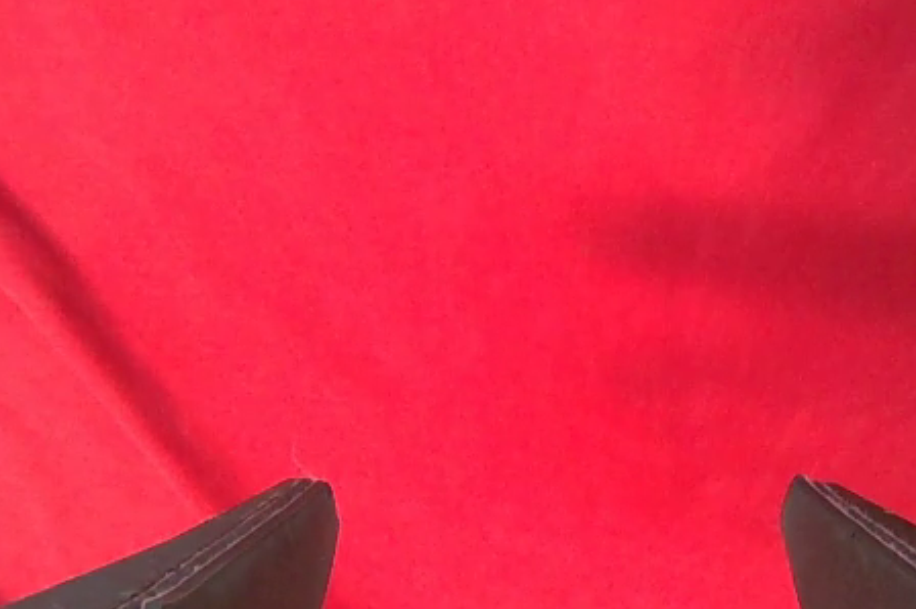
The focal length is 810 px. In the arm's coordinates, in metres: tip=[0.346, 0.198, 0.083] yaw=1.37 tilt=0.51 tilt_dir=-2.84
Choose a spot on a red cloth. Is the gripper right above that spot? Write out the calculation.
Red cloth: at (548, 223)
Where the gripper would land: (622, 341)
Error right in the picture ≈ -0.021 m
Error up in the picture ≈ 0.031 m
Picture right, in the arm's axes = (cos(yaw), sin(yaw)) = (cos(1.37), sin(1.37)) = (0.199, 0.980)
Picture up, in the arm's axes = (-sin(yaw), cos(yaw)) = (-0.980, 0.199)
Move = error right × picture right + error up × picture up = -0.021 × (0.199, 0.980) + 0.031 × (-0.980, 0.199) = (-0.035, -0.014) m
Target = tip + move = (0.346, 0.198) + (-0.035, -0.014) = (0.311, 0.184) m
Distance to move = √((-0.035)² + (-0.014)²) = 0.038 m
Lined up (within 0.02 m)? 0.038 ≥ 0.02, so no
